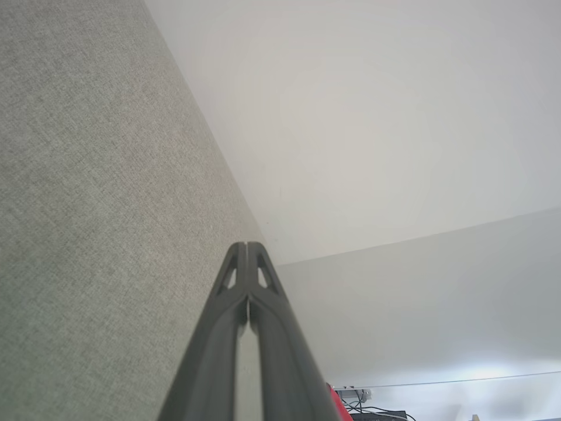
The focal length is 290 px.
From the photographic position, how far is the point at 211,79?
538mm

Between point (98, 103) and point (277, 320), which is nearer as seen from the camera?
point (277, 320)

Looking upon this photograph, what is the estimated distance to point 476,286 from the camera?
0.813m

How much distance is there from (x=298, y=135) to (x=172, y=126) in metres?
0.370

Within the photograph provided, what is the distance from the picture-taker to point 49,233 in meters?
0.133

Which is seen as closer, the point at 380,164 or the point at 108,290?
the point at 108,290

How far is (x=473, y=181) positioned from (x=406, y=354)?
0.589 meters

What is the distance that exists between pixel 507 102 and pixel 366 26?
0.905 feet

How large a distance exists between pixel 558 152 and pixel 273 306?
705 mm

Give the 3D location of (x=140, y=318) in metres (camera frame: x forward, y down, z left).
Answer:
(0.178, 0.070, 0.090)

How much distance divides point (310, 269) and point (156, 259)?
67.9cm

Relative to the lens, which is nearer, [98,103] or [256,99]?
[98,103]

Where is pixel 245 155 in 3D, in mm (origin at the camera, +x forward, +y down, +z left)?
(649, -128, 82)

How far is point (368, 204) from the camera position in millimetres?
699

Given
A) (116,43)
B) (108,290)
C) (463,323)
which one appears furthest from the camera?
(463,323)

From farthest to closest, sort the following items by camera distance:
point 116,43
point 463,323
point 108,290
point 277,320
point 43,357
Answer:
point 463,323, point 116,43, point 108,290, point 43,357, point 277,320

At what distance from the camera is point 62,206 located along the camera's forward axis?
14.2 centimetres

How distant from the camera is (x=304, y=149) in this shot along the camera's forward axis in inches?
24.62

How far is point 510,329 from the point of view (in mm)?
848

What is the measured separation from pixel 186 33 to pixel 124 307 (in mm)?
496

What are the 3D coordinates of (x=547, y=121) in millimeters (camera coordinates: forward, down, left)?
(518, -154, -461)

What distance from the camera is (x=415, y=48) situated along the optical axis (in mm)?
458

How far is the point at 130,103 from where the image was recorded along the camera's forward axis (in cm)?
21.5
